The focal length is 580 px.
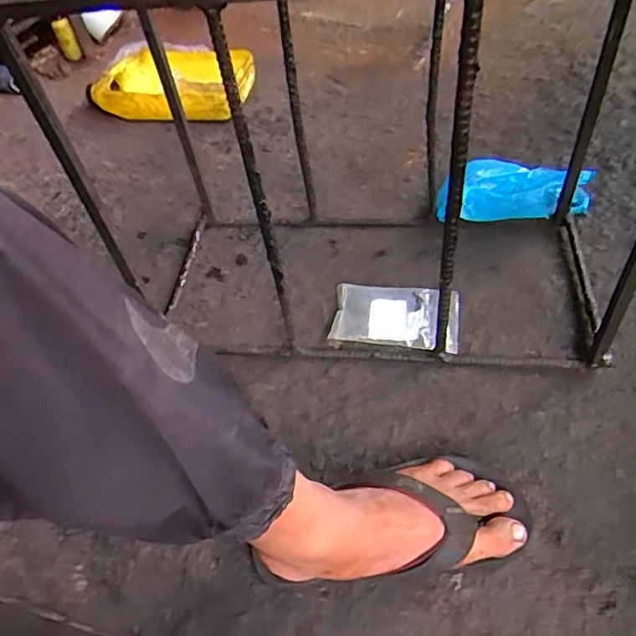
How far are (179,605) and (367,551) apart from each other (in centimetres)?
19.3

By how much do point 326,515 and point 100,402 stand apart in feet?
0.817

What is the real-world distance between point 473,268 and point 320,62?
66.6 cm

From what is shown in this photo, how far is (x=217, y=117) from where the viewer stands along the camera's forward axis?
41.61 inches

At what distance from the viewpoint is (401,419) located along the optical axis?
637mm

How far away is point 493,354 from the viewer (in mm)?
671

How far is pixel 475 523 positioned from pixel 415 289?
31.6 centimetres

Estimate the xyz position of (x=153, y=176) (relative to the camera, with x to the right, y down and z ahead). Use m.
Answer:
(-0.273, -0.234, 0.962)

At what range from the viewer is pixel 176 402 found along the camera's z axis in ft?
0.962

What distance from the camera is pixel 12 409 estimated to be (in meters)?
0.242

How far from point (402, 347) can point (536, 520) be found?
23.7 centimetres

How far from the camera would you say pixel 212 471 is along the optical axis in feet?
1.110

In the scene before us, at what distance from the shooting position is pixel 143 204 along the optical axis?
3.074ft

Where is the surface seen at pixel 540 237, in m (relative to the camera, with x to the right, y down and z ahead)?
(0.305, -0.111, 0.796)

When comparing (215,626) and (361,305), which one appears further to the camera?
(361,305)

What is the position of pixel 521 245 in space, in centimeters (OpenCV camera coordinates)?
(28.0, -9.9, 79.5)

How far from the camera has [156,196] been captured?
3.075ft

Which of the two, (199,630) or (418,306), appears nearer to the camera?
(199,630)

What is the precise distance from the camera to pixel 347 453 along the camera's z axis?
2.011 feet

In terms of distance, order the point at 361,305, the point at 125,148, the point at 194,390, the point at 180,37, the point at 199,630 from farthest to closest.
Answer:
the point at 180,37
the point at 125,148
the point at 361,305
the point at 199,630
the point at 194,390

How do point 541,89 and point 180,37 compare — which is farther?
point 180,37

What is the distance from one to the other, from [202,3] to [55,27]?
1051 millimetres

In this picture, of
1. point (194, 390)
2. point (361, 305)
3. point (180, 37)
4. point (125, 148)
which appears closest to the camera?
point (194, 390)
